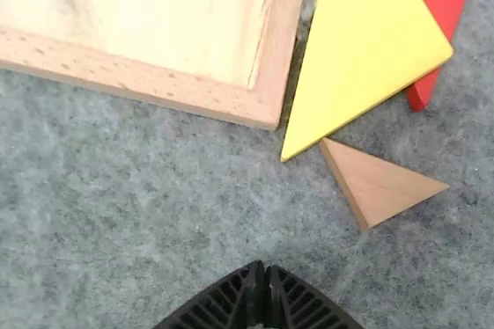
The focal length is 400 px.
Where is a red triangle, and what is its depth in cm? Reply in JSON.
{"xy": [431, 83], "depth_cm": 14.5}
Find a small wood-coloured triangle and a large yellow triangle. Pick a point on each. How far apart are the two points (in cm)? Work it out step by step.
Small wood-coloured triangle: pixel (383, 186), depth ≈ 13.8 cm
Large yellow triangle: pixel (364, 53), depth ≈ 13.6 cm
Gap across the image ≈ 4.6 cm
Depth gap = 13.8 - 13.6 = 0.2 cm
Straight-line distance = √(gap across the image² + depth gap²) = √(4.6² + 0.2²) = 4.6 cm
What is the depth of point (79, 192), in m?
0.127
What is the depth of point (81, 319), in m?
0.124
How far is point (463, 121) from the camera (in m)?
0.155
